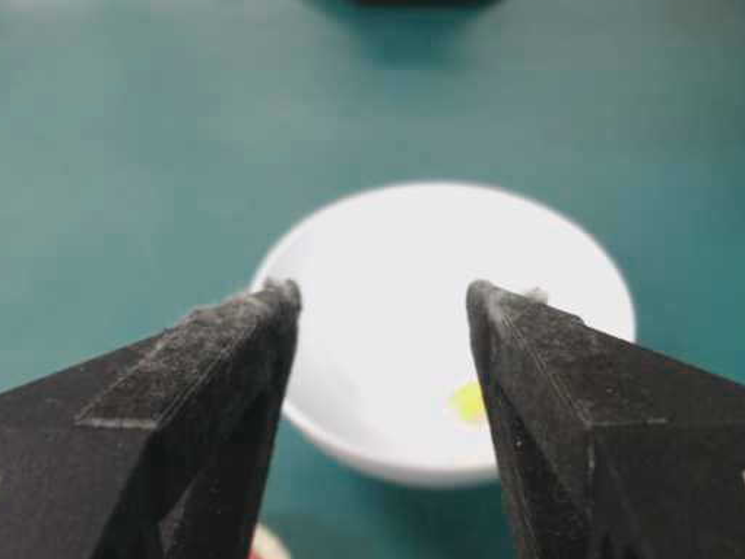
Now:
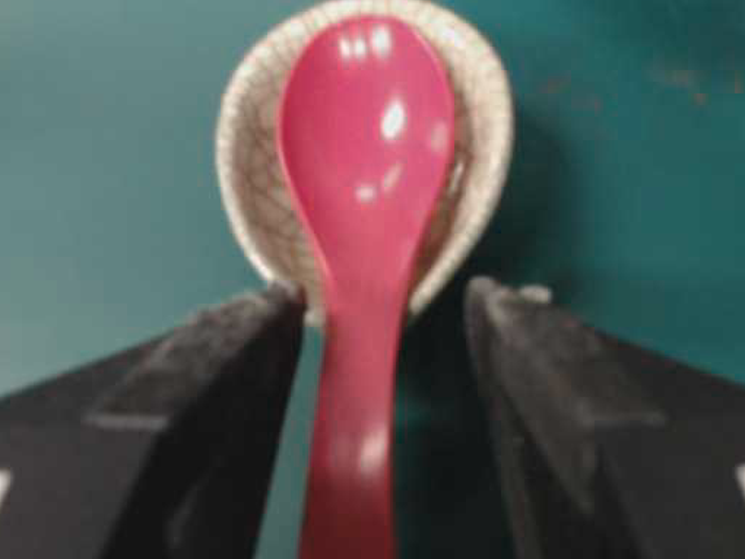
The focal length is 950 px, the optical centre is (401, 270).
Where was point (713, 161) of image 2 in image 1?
out of view
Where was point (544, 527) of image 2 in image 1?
on the gripper
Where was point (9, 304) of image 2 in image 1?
out of view
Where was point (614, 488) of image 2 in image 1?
on the gripper
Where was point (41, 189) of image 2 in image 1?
out of view
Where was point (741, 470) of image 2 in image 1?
on the gripper
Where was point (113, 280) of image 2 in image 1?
out of view
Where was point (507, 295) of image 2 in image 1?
on the gripper
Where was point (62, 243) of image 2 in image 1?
out of view
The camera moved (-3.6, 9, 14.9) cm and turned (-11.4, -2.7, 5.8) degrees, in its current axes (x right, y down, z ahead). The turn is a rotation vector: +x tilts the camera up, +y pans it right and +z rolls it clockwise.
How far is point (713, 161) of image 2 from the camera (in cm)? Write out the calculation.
Same point in image 1: out of view, so can't triangulate
Depth ~ 22.2 cm
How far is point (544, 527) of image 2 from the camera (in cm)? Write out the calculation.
Same point in image 1: it moves with the camera, so can't triangulate
Depth ~ 11.8 cm
